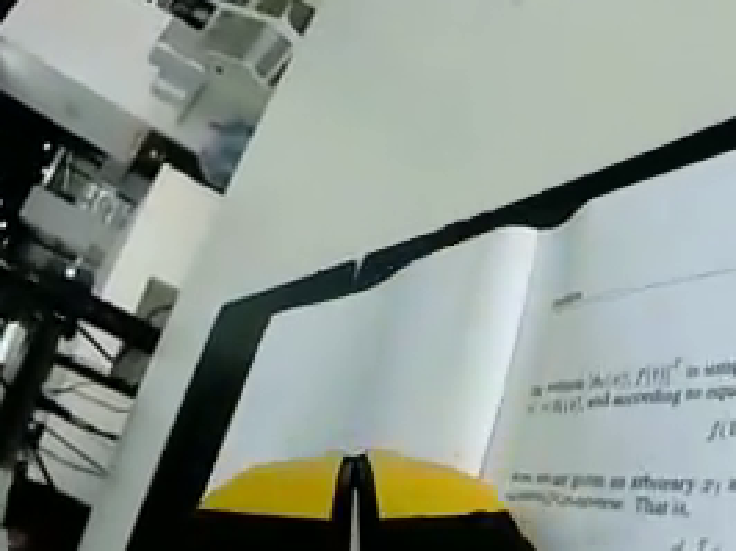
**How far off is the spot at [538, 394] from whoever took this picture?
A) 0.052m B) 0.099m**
B

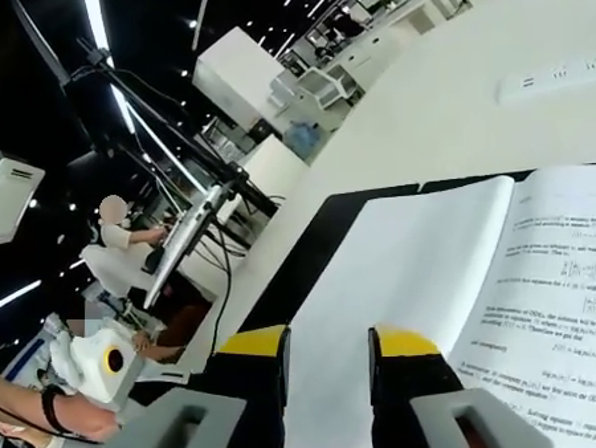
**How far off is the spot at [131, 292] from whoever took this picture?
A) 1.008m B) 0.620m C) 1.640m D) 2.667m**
C

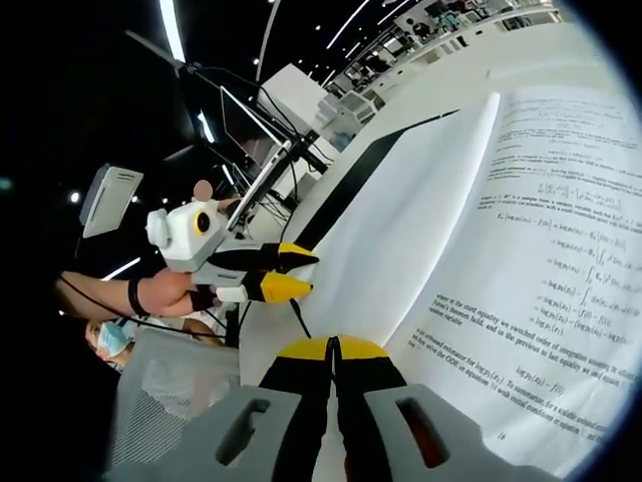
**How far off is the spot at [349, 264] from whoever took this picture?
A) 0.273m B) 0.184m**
B

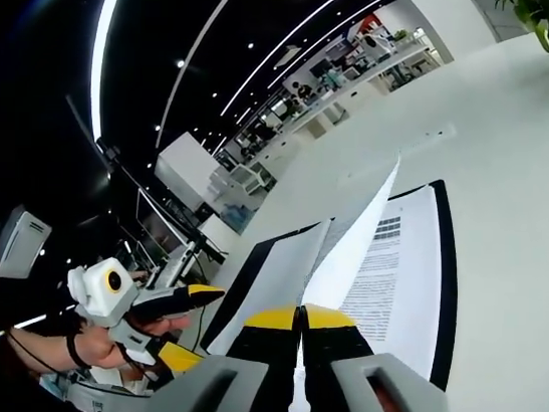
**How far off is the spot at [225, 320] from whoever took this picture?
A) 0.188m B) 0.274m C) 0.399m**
C

